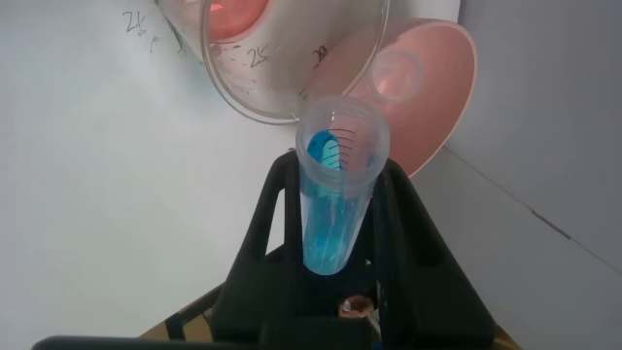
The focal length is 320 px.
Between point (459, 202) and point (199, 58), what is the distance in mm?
436

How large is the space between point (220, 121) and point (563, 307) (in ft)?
1.587

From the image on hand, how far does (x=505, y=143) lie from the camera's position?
0.349m

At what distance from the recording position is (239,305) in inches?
2.75

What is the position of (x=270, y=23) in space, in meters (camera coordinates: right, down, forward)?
(-0.026, -0.107, 0.217)

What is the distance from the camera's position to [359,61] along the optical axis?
0.627 ft

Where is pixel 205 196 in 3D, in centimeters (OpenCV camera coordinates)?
(-9.3, 1.7, 28.4)

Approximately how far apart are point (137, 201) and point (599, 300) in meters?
0.488

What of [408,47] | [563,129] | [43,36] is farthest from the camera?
[563,129]

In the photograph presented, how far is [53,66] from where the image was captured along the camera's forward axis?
0.557ft

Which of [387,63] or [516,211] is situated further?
[516,211]

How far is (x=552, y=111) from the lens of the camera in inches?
11.07

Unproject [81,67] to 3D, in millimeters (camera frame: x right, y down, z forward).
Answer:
(-129, -63, 176)

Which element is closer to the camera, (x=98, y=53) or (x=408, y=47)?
(x=98, y=53)

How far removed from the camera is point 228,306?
7.0 cm

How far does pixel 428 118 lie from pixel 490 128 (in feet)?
0.367

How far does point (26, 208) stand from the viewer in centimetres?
20.9

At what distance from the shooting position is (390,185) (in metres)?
0.104

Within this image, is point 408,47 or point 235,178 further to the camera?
point 235,178

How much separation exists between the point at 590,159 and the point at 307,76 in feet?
0.849

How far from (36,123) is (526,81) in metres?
0.379

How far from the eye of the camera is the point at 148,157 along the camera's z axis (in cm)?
23.1

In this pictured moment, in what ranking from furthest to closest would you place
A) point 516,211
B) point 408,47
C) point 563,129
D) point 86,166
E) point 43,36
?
point 516,211 > point 563,129 > point 408,47 > point 86,166 > point 43,36
